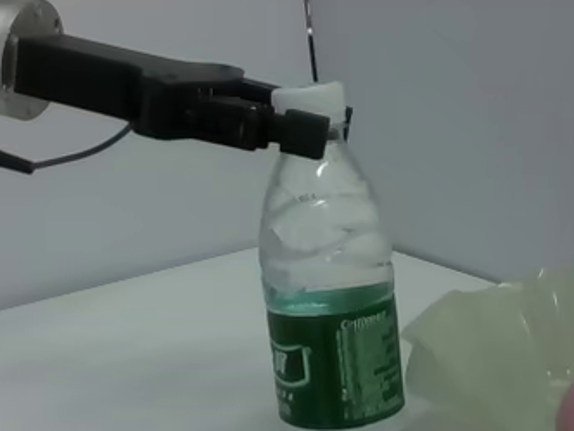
Given 200 millimetres, is the spot at [341, 281] nearer the camera than that? (Y/N) -> N
Give me the depth of the bottle at [332, 333]. I need it in mm. -> 474 millimetres
How far is the bottle at [332, 333] away from the spot at [382, 135]? I need it in mm. -> 411 millimetres
Tell me the distance from the viewpoint to the spot at [382, 135]. I need it in mm. -> 863 millimetres
Estimate how far the spot at [95, 85] lies from the spot at [398, 127] in the physical scene. I need it in mm. -> 416 millimetres
